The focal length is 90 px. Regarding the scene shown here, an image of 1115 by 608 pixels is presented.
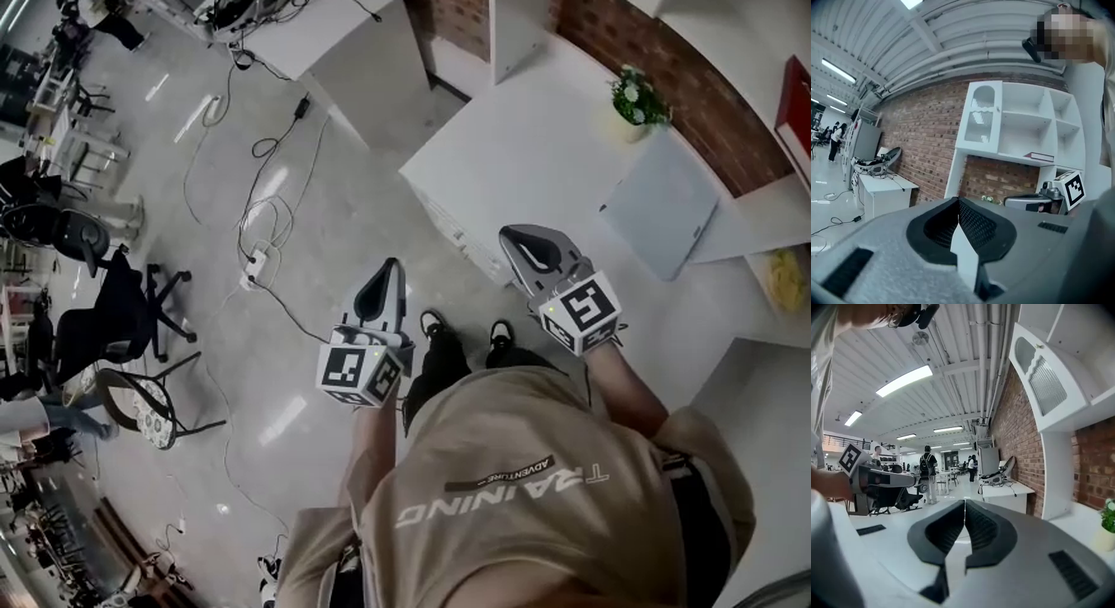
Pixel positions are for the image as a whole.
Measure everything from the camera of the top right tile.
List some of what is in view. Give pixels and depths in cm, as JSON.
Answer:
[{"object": "white shelf cabinet", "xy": [1024, 128], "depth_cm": 73.7}]

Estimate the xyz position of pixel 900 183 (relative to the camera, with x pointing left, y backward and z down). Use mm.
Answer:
(772, -934, 392)

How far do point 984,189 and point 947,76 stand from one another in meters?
1.840

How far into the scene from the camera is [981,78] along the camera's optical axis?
3.636ft

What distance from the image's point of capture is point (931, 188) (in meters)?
1.013

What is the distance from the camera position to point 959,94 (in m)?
1.153

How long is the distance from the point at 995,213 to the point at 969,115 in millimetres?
703

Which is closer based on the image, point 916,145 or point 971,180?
point 971,180

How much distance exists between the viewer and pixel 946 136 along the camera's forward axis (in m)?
1.080

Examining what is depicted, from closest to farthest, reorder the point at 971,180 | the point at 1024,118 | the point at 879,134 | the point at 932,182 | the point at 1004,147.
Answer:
the point at 1024,118
the point at 1004,147
the point at 971,180
the point at 932,182
the point at 879,134

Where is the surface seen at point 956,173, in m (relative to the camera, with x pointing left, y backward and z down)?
(0.053, -0.743, 0.186)

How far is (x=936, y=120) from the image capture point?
3.892 ft

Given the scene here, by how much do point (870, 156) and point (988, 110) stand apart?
2401 mm

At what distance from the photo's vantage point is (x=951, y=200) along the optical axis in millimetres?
97

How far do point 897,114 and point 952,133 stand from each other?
1.553 meters

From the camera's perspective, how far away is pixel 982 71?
111.4cm

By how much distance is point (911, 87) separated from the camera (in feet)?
5.391
